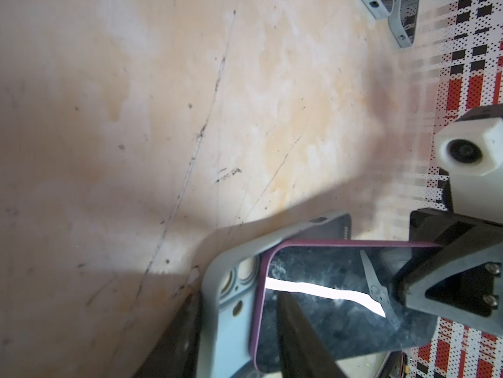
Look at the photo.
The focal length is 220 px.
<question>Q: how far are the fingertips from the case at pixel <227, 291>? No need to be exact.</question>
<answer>Distance from the claw tips to the case at pixel <227, 291> is estimated at 1 centimeter.</answer>
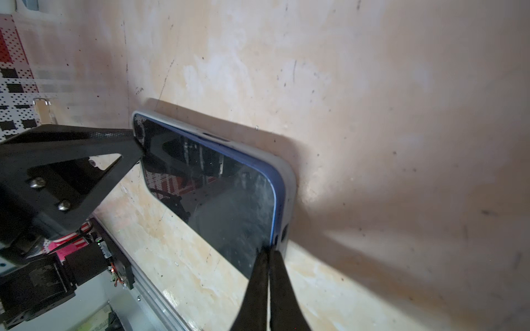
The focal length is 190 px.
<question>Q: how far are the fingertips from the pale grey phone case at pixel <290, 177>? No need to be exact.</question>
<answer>Distance from the claw tips to the pale grey phone case at pixel <290, 177> is estimated at 5 centimeters.</answer>
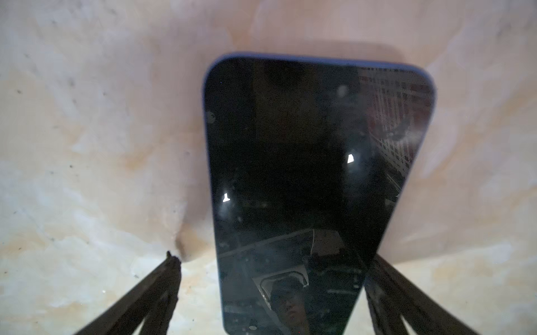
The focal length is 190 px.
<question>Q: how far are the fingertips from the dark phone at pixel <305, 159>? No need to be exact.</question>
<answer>Distance from the claw tips to the dark phone at pixel <305, 159> is estimated at 6 centimeters.</answer>
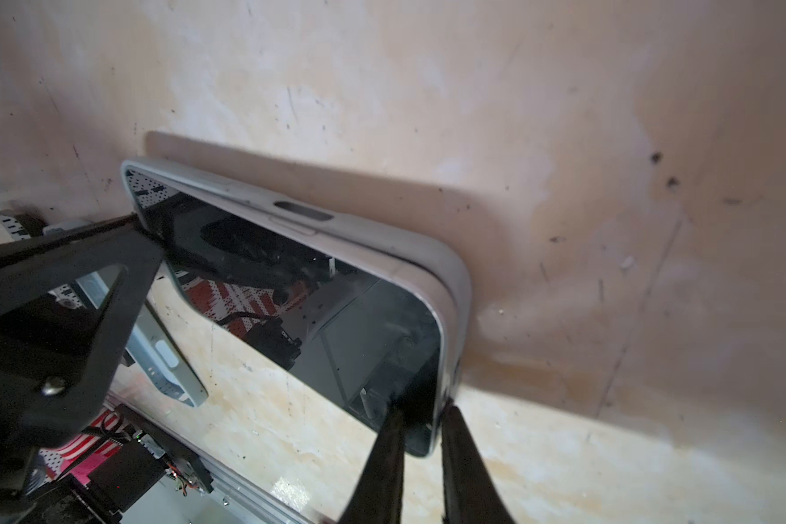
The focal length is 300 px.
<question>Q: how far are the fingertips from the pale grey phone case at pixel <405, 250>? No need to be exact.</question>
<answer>Distance from the claw tips to the pale grey phone case at pixel <405, 250> is estimated at 6 centimeters.</answer>
